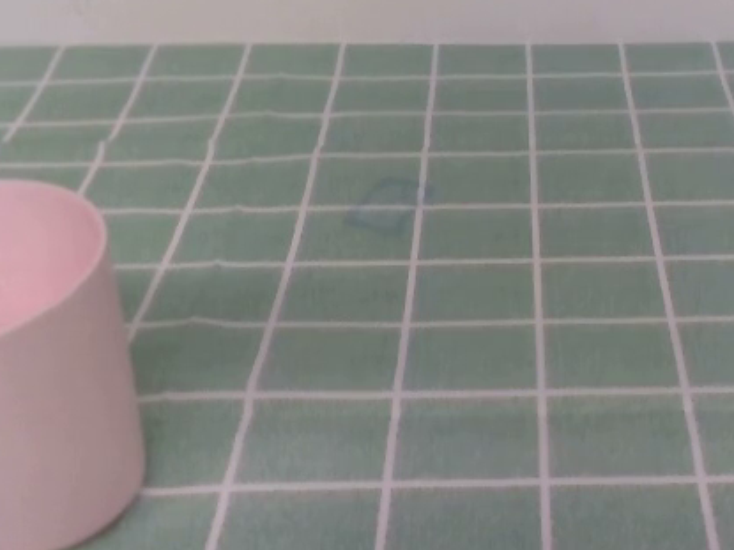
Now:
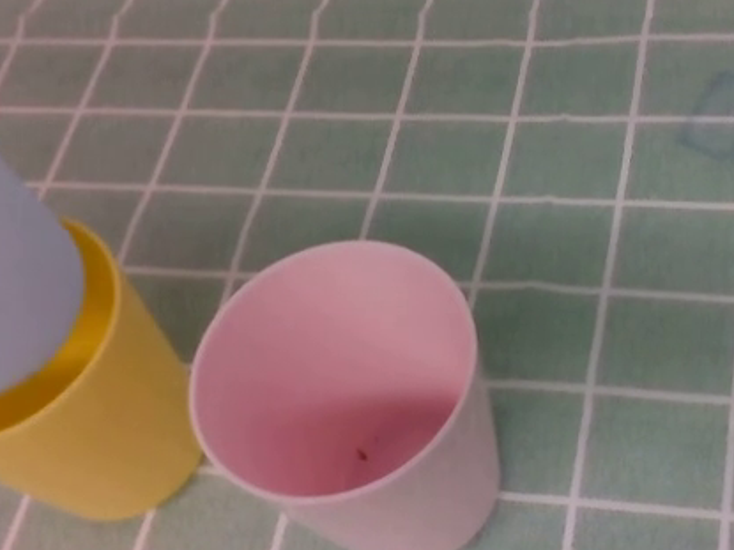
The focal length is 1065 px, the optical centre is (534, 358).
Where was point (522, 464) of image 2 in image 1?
[172, 463]
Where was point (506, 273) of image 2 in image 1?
[169, 315]
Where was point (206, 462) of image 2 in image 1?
out of view
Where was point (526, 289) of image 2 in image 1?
[189, 328]
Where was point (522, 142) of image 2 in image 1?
[195, 226]
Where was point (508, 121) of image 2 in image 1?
[182, 212]
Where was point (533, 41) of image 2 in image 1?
[211, 161]
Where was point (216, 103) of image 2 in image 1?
out of view
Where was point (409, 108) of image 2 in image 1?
hidden
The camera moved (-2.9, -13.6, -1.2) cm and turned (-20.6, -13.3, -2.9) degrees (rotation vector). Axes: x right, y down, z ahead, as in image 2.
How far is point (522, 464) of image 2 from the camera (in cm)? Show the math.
Same point in image 1: (172, 463)
Lens distortion: small
Without the rotation = (172, 463) rotated by (20.6, 13.3, 2.9) degrees = (432, 64)
Parallax in y = 64 - 464 = -400 px
Pixels from centre = 64 - 358 = -294 px
Depth = (focal length * move down - pixels from centre * move ahead) / parallax = (1065 * (-13.6) - (-294) * (-1.2)) / (-400) = (-14484 - 352.8) / (-400) = -14836.8 / (-400) = 37.1 cm
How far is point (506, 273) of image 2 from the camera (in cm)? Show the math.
Same point in image 1: (169, 315)
Lens distortion: small
Without the rotation = (169, 315) rotated by (20.6, 13.3, 2.9) degrees = (425, -94)
Parallax in y = -94 - 273 = -367 px
Pixels from centre = -94 - 358 = -452 px
Depth = (focal length * move down - pixels from centre * move ahead) / parallax = (1065 * (-13.6) - (-452) * (-1.2)) / (-367) = (-14484 - 542.4) / (-367) = -15026.4 / (-367) = 40.9 cm
